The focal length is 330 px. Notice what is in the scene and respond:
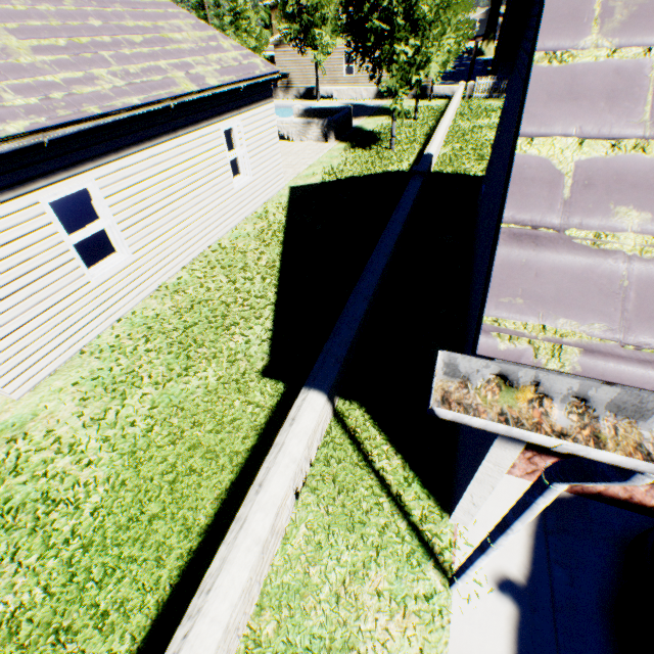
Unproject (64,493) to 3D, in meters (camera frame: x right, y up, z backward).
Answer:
(-3.39, -2.15, -4.23)

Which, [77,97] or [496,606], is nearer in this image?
[496,606]

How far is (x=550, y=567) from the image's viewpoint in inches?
135

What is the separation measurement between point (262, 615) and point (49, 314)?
567cm

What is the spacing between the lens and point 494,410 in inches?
46.8

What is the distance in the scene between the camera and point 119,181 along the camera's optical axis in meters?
6.30

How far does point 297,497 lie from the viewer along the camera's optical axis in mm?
4027

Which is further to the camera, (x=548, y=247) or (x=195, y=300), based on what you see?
(x=195, y=300)

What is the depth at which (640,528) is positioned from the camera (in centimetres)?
365

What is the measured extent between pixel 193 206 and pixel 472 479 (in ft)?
27.3

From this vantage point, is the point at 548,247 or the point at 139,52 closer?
the point at 548,247

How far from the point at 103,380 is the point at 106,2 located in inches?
312

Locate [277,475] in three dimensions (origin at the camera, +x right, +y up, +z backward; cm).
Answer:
(-53, -158, -347)

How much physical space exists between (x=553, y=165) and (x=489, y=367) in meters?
0.75

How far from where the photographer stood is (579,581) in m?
3.34

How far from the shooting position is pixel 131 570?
357 centimetres

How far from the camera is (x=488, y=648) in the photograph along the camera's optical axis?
3018 millimetres

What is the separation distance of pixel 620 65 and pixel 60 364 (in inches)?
306

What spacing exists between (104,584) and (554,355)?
15.7 ft

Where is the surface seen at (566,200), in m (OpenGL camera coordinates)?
(0.82, 0.43, -1.12)

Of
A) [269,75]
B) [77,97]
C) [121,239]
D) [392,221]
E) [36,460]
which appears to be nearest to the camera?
[36,460]

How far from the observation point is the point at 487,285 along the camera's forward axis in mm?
1176

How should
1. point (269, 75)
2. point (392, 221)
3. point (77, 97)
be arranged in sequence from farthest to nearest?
point (269, 75), point (392, 221), point (77, 97)
